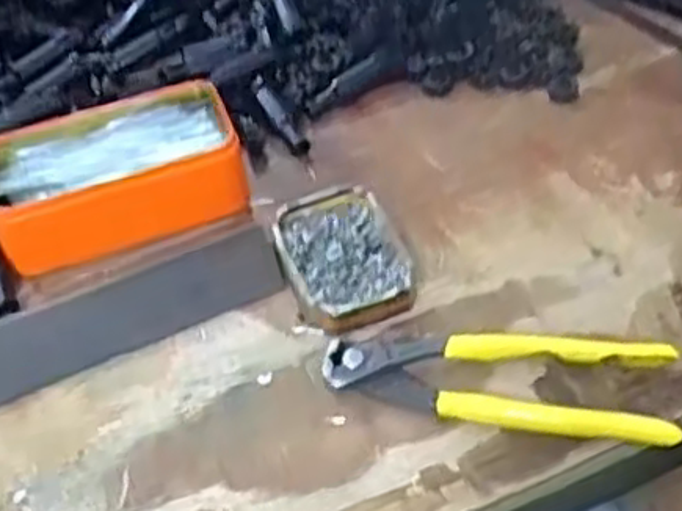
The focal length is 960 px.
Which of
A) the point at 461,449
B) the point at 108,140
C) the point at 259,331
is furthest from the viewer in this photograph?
the point at 108,140

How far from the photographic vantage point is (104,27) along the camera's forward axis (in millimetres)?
675

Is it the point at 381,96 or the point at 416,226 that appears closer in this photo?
the point at 416,226

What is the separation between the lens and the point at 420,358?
1.560 ft

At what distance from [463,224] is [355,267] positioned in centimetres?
7.1

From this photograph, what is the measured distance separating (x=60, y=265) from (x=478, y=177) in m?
0.25

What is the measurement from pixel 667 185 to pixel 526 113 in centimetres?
10.1

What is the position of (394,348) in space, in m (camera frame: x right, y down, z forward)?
(0.026, 0.046, 0.477)

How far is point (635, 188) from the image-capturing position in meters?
0.54

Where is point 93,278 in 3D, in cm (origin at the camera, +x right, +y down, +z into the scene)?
(-14.0, 1.3, 54.6)

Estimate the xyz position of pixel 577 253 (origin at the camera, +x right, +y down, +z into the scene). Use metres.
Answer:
(0.127, -0.001, 0.516)

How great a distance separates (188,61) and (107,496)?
12.44 inches

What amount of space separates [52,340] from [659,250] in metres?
0.33

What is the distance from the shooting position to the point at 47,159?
55.5cm

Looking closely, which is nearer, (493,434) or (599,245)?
(493,434)

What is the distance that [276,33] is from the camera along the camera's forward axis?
66.0 centimetres

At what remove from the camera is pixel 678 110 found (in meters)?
0.59

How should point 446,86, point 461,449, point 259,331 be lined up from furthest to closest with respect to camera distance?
point 446,86, point 259,331, point 461,449

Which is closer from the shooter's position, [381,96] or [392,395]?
[392,395]

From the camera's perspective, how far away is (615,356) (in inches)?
17.95

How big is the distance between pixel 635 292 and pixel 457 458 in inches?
5.28

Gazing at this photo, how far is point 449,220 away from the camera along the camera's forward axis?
1.794ft

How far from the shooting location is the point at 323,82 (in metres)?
0.63
